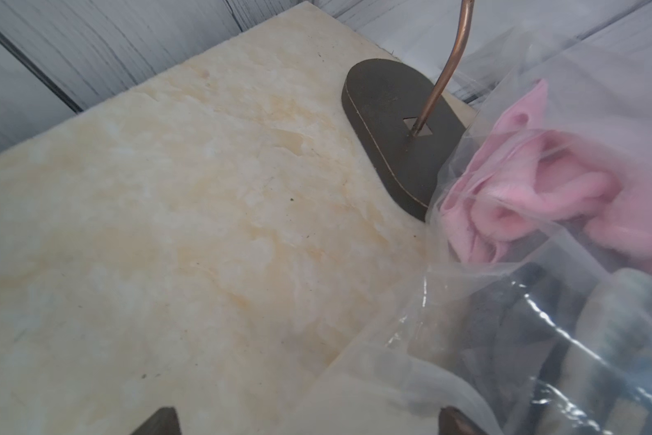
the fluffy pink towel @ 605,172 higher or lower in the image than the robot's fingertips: higher
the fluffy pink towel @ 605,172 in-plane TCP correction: 19 cm to the right, 5 cm up
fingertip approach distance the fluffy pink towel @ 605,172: 11 cm
